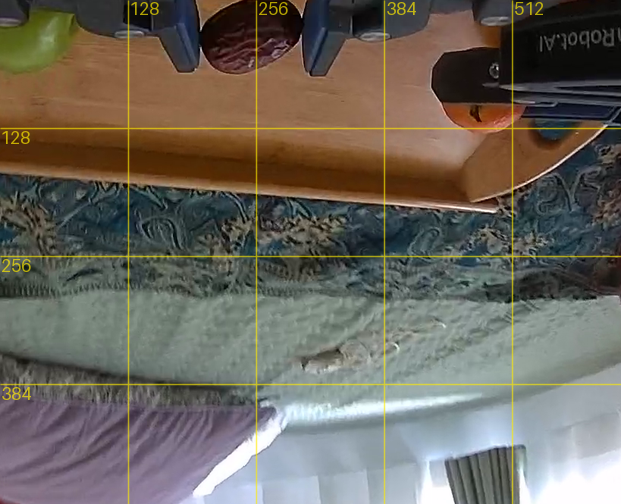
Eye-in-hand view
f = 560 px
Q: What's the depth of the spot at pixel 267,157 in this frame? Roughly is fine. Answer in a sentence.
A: From the look of it, the spot at pixel 267,157 is 33 centimeters from the camera.
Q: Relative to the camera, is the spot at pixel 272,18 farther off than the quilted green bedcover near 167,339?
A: no
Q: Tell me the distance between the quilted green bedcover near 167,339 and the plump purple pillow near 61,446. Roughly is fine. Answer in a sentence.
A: The quilted green bedcover near 167,339 and the plump purple pillow near 61,446 sit about 27 centimeters from each other.
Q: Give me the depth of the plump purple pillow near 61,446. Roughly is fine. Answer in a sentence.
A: The plump purple pillow near 61,446 appears at a camera distance of 75 centimeters.
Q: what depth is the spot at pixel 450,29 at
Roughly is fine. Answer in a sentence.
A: Measured from the camera, the spot at pixel 450,29 is 25 centimeters away.
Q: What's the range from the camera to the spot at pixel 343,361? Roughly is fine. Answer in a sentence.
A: Looking through the camera, the spot at pixel 343,361 is about 86 centimeters away.
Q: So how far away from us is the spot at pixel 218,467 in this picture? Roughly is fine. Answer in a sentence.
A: The spot at pixel 218,467 sits 100 centimeters from the camera.
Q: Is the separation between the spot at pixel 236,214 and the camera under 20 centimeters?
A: no
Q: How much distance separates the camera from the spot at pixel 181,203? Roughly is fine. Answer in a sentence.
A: From the viewpoint of this photo, the spot at pixel 181,203 is 38 centimeters away.
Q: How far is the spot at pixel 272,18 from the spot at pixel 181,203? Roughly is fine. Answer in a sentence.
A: A straight line from the spot at pixel 272,18 to the spot at pixel 181,203 would be 27 centimeters long.
